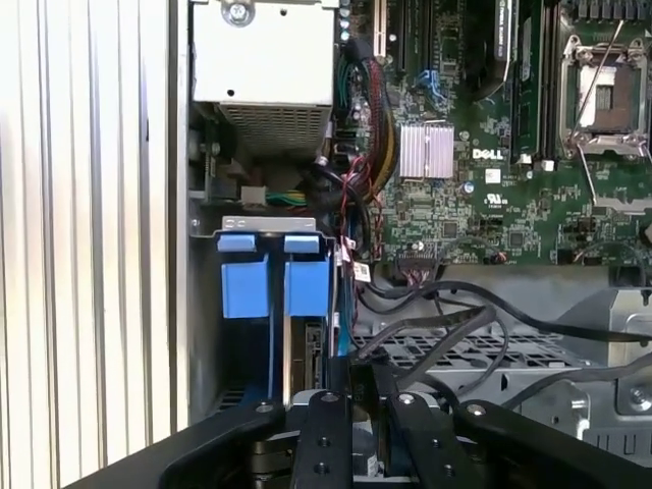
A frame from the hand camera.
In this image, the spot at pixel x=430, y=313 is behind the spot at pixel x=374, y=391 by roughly 226 mm.
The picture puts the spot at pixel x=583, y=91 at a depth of 336 mm.
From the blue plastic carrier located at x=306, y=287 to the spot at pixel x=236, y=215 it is 78 mm.
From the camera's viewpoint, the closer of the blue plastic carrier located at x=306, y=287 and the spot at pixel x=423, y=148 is the blue plastic carrier located at x=306, y=287.
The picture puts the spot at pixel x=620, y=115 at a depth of 339 mm.
